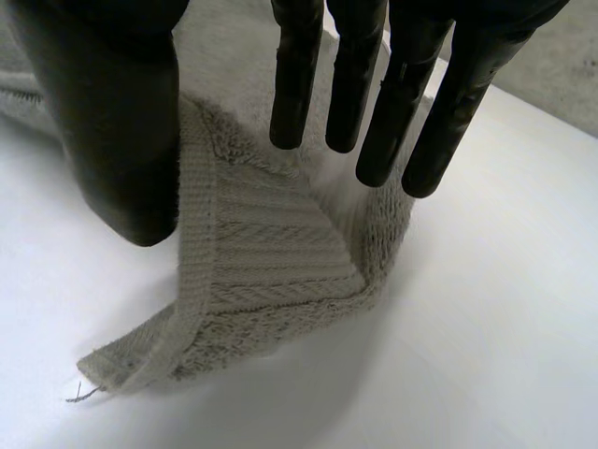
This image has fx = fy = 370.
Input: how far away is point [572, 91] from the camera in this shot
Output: In camera coordinates, point [572, 91] has a depth of 52.1 centimetres.
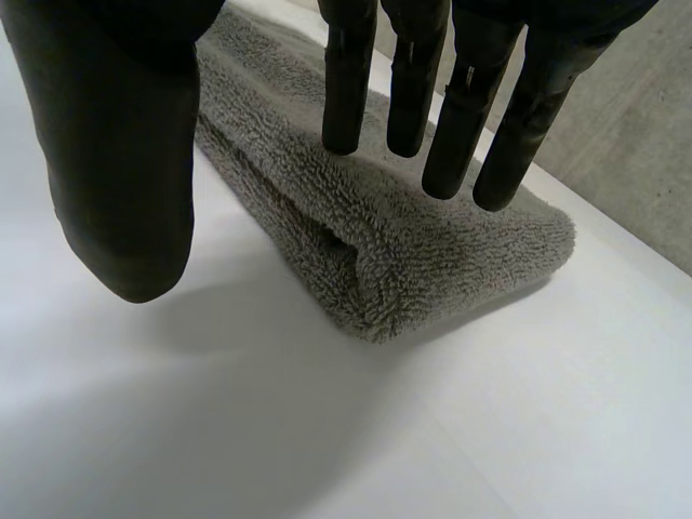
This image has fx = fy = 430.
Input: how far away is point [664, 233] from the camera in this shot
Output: In camera coordinates, point [664, 233] has a depth of 53.7 centimetres.
